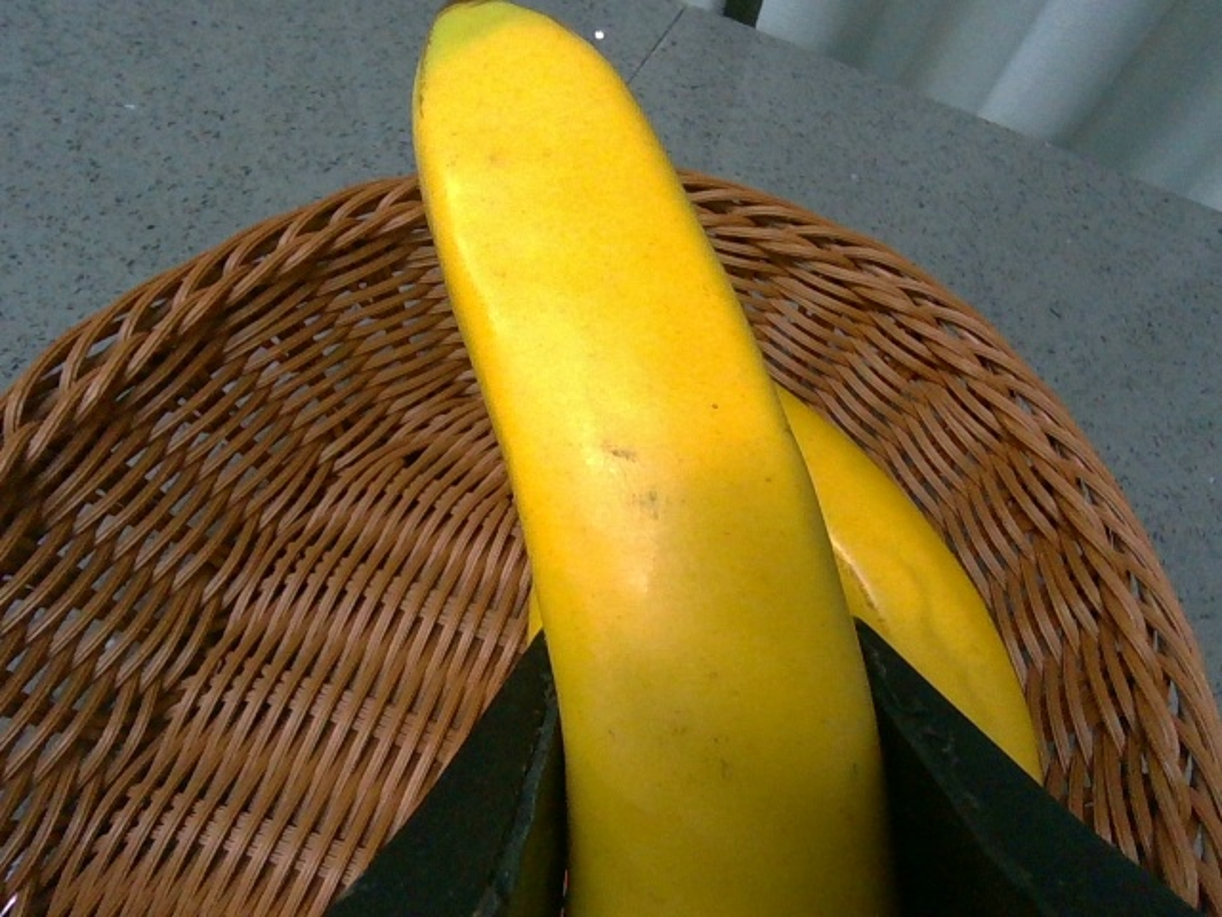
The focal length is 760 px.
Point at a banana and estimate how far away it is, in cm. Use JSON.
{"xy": [631, 480], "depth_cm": 7.6}
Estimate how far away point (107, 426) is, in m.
0.165
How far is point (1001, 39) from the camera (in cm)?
34.8
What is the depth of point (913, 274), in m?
0.196
